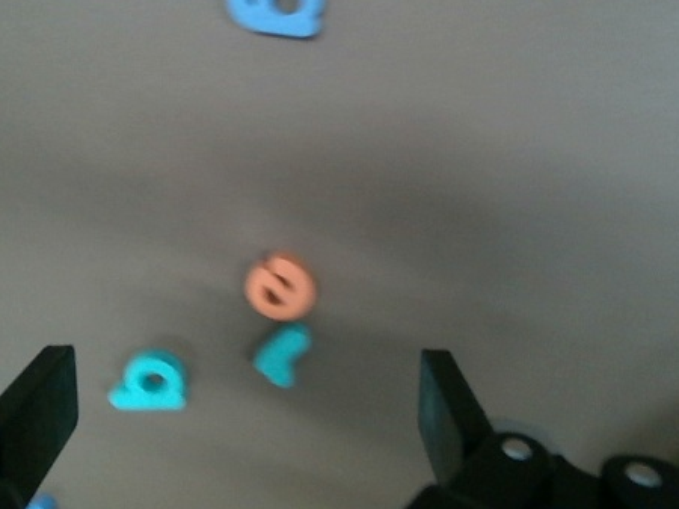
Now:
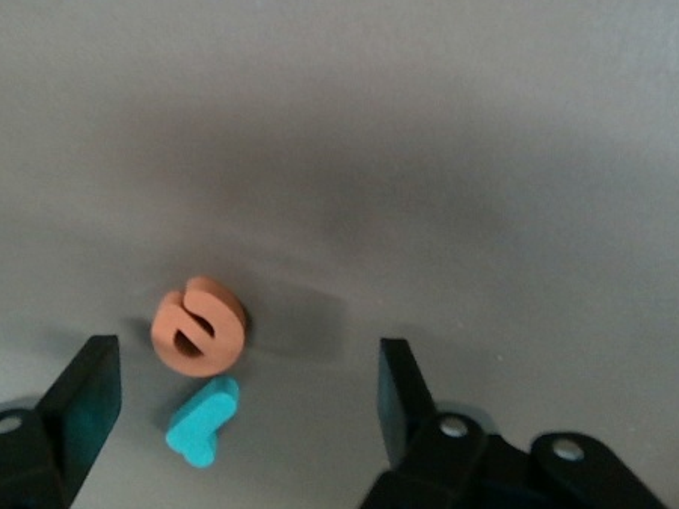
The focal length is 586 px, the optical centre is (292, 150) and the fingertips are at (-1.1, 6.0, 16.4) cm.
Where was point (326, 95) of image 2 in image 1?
[366, 128]
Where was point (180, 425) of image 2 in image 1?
[264, 354]
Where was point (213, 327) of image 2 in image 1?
[291, 285]
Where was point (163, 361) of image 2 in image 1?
[255, 307]
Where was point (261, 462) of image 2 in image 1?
[327, 387]
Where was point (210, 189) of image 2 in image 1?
[287, 190]
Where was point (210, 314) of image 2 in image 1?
[288, 277]
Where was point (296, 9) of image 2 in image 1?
[346, 72]
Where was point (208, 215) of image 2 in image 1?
[286, 208]
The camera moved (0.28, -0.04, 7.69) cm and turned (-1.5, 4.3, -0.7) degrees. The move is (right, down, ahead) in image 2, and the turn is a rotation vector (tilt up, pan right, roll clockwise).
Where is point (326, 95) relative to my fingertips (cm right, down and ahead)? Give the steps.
Same point in image 1: (366, 128)
Lens distortion: small
Without the rotation = (366, 128) rotated by (1.5, -4.3, 0.7) degrees = (322, 113)
Shift in y = 113 - 95 = 18 px
Pixels from centre = 113 - 150 = -37 px
Depth = (focal length × move down - pixels from centre × move ahead) / shift = (586 × (-0.04) - (-37) × 7.69) / 18 = (-23.44 - (-284.53)) / 18 = 261.09 / 18 = 14.5 cm
Right of the camera = (x - centre x) × depth / focal length = (326 - 292) × 14.5 / 586 = 0.8 cm
Down from the camera = (y - centre y) × depth / focal length = (95 - 150) × 14.5 / 586 = -1.4 cm
Offset = (right, down, depth) - fingertips = (0.8, -1.4, 14.5) - (-1.1, 6.0, 16.4) = (1.9, -7.4, -1.9) cm
Between the fingers? no
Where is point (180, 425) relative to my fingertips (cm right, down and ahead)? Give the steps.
Same point in image 1: (264, 354)
Lens distortion: small
Without the rotation = (264, 354) rotated by (1.5, -4.3, 0.7) degrees = (218, 338)
Shift in y = 338 - 425 = -87 px
Pixels from centre = 338 - 150 = 188 px
Depth = (focal length × move down - pixels from centre × move ahead) / shift = (586 × (-0.04) - 188 × 7.69) / (-87) = (-23.44 - 1445.72) / (-87) = -1469.16 / (-87) = 16.9 cm
Right of the camera = (x - centre x) × depth / focal length = (180 - 292) × 16.9 / 586 = -3.2 cm
Down from the camera = (y - centre y) × depth / focal length = (425 - 150) × 16.9 / 586 = 7.9 cm
Offset = (right, down, depth) - fingertips = (-3.2, 7.9, 16.9) - (-1.1, 6.0, 16.4) = (-2.1, 1.9, 0.5) cm
Between the fingers? no
